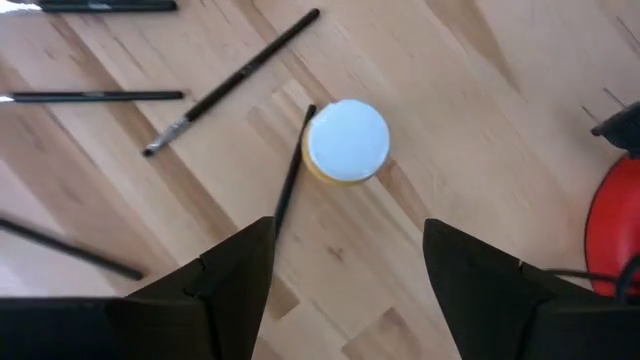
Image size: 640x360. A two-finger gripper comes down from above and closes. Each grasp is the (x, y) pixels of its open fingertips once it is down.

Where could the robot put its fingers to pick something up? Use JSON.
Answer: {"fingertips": [[297, 108], [384, 191]]}

